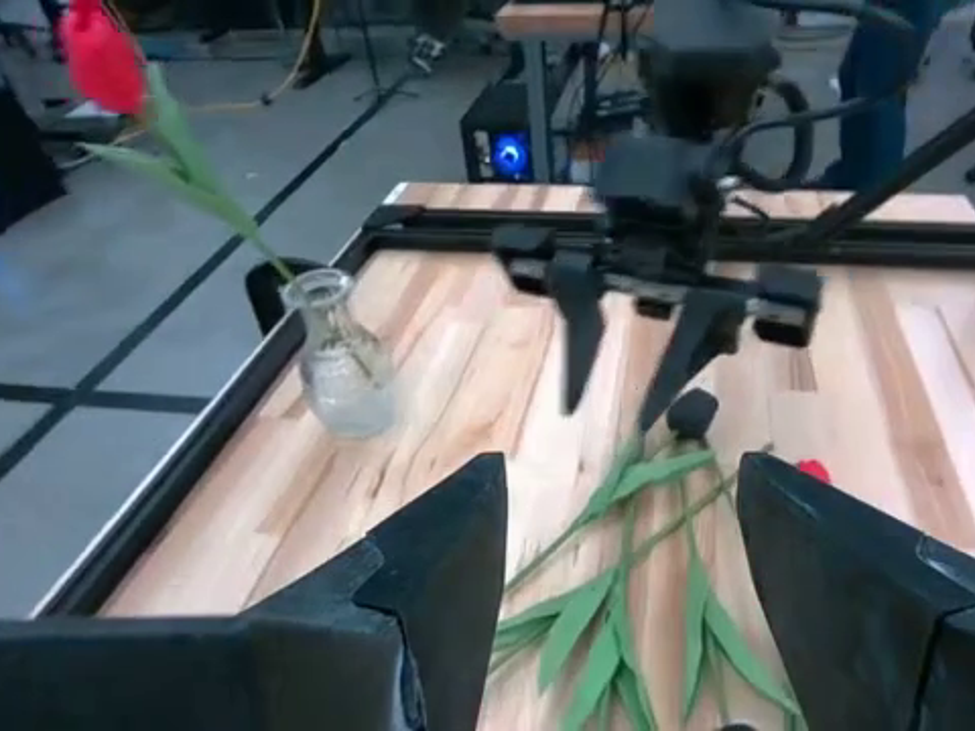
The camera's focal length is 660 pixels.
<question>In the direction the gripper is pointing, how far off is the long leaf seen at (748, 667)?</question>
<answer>Close to 19.8cm.</answer>
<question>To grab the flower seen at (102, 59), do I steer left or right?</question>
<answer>Confirmed: left.</answer>
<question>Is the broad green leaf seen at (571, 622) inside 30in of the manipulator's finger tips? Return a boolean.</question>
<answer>true</answer>
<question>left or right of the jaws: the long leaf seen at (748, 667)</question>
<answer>I'm going with right.</answer>
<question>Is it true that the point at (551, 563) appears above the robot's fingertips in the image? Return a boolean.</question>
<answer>False.</answer>
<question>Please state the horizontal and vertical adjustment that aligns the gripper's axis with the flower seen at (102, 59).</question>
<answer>Shift 23.2cm to the left and 9.0cm up.</answer>
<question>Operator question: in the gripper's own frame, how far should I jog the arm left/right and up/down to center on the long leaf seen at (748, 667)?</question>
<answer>It's 9.5cm to the right and 23.1cm down.</answer>
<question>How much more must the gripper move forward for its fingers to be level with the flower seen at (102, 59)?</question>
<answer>24.7cm ahead.</answer>
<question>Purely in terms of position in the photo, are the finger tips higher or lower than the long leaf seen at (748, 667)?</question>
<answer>The finger tips are higher in the photo.</answer>
